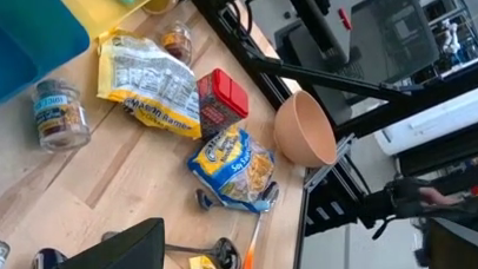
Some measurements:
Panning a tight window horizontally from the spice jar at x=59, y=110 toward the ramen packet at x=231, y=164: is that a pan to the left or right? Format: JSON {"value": "right"}
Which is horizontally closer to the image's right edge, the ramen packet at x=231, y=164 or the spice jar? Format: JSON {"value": "the ramen packet"}
